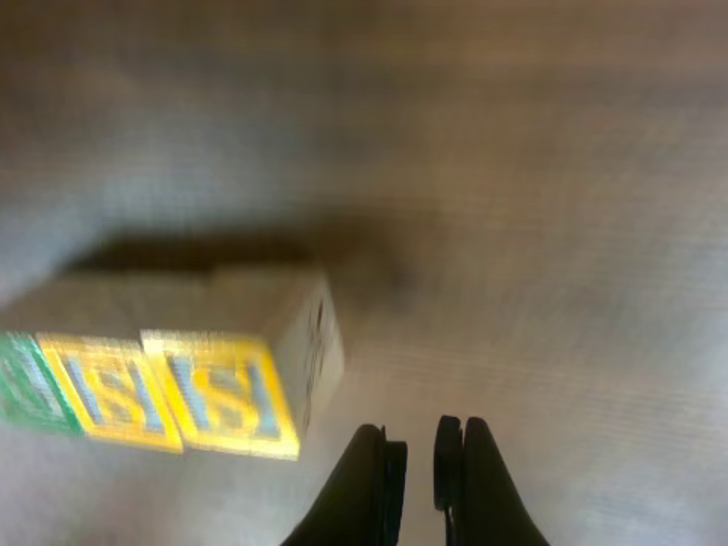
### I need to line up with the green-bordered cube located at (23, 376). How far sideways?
left: 8.9 centimetres

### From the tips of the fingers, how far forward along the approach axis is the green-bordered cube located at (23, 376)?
2.5 centimetres

